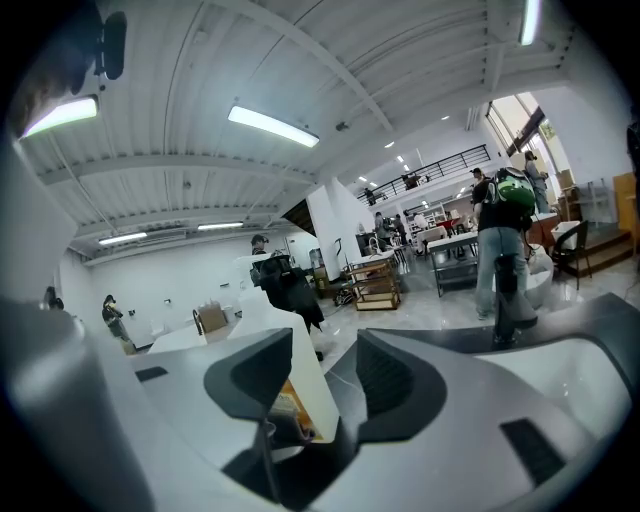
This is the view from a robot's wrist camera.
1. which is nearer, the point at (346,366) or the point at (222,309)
Measured from the camera, the closer of the point at (346,366) and the point at (222,309) is the point at (346,366).
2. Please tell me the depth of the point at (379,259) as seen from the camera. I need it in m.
Along the camera's viewing axis, the point at (379,259) is 2.4 m out.
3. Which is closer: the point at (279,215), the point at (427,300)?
Of the point at (279,215) and the point at (427,300), the shallower in depth is the point at (427,300).
